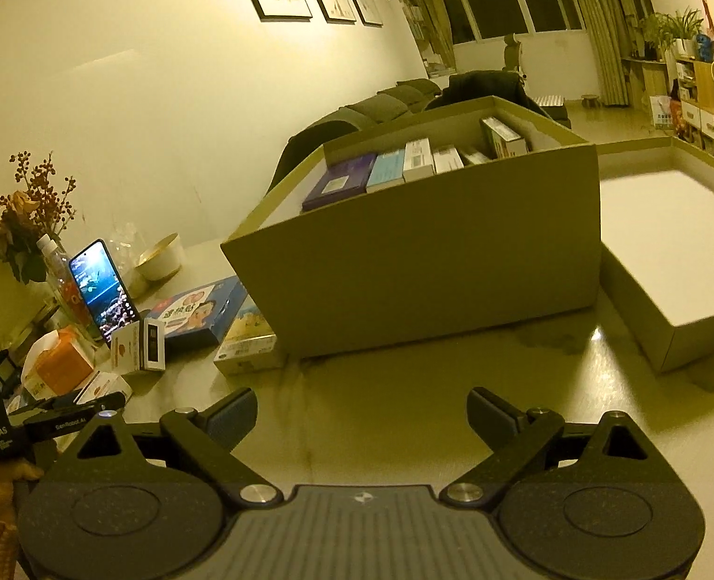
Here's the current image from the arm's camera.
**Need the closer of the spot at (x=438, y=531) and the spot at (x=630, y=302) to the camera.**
The spot at (x=438, y=531) sits closer.

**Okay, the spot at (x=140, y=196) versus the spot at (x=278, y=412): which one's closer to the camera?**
The nearer one is the spot at (x=278, y=412).

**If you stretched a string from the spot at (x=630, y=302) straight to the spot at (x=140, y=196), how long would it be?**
I get 104.9cm.

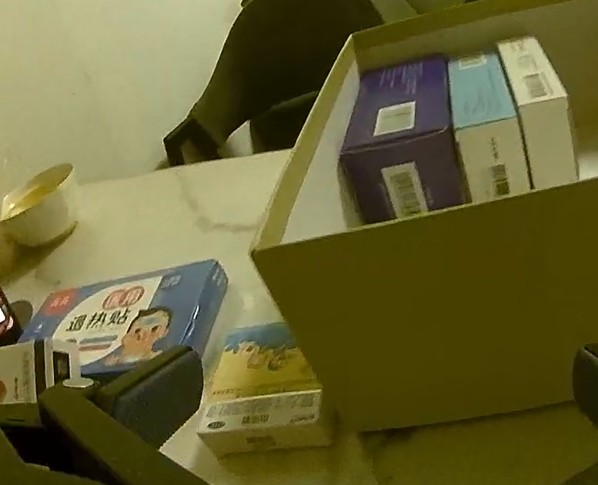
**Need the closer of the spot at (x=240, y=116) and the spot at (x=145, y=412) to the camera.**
The spot at (x=145, y=412) sits closer.

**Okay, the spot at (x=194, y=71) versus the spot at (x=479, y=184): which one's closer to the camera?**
The nearer one is the spot at (x=479, y=184).

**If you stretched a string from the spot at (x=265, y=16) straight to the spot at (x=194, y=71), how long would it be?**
I get 20.3cm.

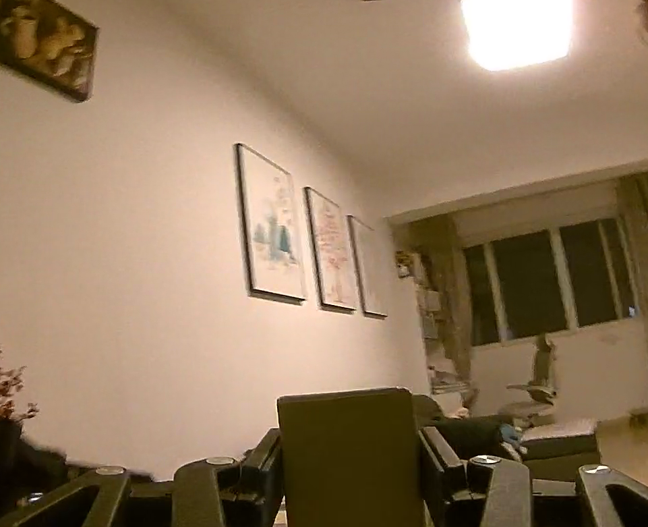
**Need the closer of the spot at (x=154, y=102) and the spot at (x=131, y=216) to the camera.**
The spot at (x=131, y=216) sits closer.

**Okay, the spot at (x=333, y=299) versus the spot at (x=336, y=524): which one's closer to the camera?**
The nearer one is the spot at (x=336, y=524).

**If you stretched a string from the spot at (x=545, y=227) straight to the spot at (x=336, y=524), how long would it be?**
I get 534.2cm.

